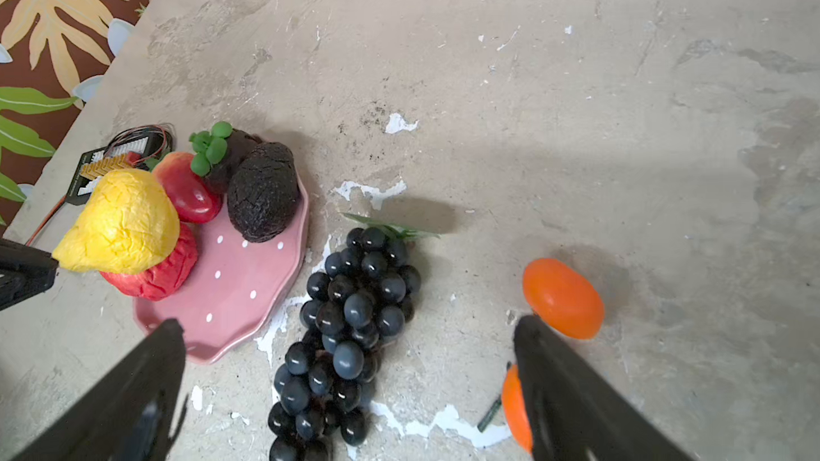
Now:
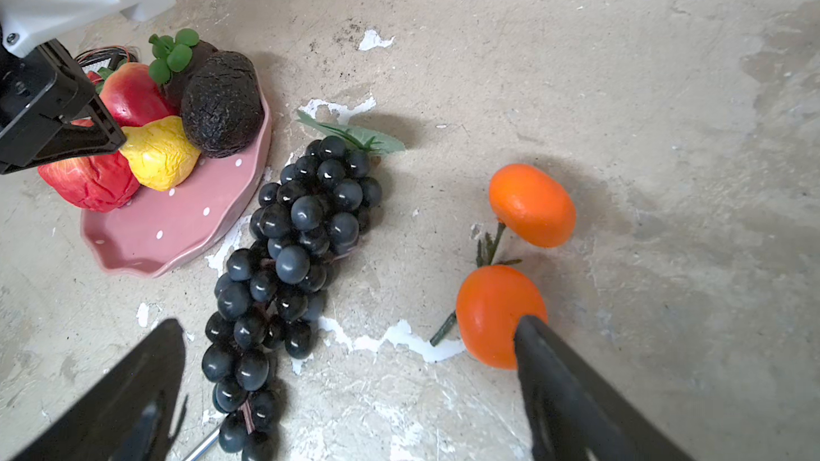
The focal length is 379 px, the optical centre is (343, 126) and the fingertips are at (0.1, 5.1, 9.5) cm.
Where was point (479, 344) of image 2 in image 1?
[527, 438]
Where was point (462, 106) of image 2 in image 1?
[488, 191]
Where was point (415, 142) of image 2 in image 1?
[446, 227]
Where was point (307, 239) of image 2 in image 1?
[360, 334]
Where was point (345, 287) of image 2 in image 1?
[392, 372]
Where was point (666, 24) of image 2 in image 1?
[669, 117]
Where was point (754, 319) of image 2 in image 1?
[775, 406]
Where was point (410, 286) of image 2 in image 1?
[453, 371]
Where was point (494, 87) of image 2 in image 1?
[516, 174]
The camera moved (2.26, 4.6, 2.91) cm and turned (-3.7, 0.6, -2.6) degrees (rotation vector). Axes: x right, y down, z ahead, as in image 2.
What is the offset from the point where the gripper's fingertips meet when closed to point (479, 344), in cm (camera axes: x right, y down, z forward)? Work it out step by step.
Match in image 1: (527, 438)
Lens distortion: small, but non-square pixels can throw off triangulation
Estimated depth: about 17.3 cm
Right of the camera: about 6.2 cm
Down from the camera: about 9.3 cm
Offset = (right, down, depth) - fingertips = (6.2, 9.3, 17.3) - (0.1, 5.1, 9.5) = (6.1, 4.2, 7.8) cm
Between the fingers? no
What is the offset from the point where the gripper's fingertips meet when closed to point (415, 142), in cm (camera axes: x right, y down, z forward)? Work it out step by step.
Match in image 1: (446, 227)
Lens distortion: small, but non-square pixels can throw off triangulation
Estimated depth: about 26.6 cm
Right of the camera = (x - centre x) * depth / focal length = (415 - 343) * 26.6 / 379 = 5.1 cm
Down from the camera = (y - centre y) * depth / focal length = (142 - 126) * 26.6 / 379 = 1.1 cm
Offset = (right, down, depth) - fingertips = (5.1, 1.1, 26.6) - (0.1, 5.1, 9.5) = (5.0, -4.0, 17.1) cm
Between the fingers? no
